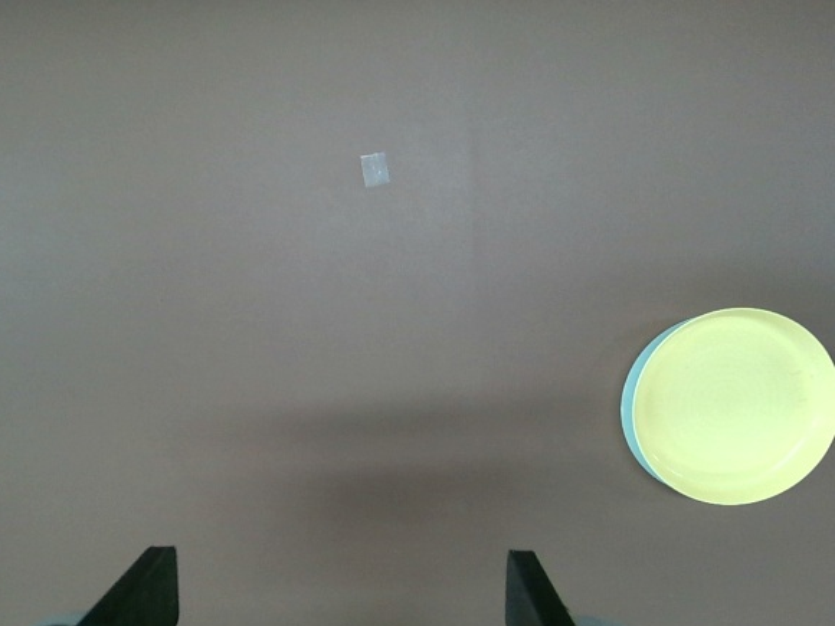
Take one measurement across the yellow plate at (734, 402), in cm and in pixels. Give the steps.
Physical span ≈ 19.0 cm
Opposite edges: (734, 308), (734, 504)
Span in the image = 504 - 308 = 196 px
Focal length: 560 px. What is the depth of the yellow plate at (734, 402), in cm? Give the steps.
Depth = focal length · physical span / span in the image = 560 · 19.0 / 196 = 54.3 cm
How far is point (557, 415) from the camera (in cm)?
55.5
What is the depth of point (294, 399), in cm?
56.9
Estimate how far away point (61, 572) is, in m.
0.614
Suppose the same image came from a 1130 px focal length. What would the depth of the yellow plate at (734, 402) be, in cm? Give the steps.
Depth = focal length · physical span / span in the image = 1130 · 19.0 / 196 = 109.5 cm
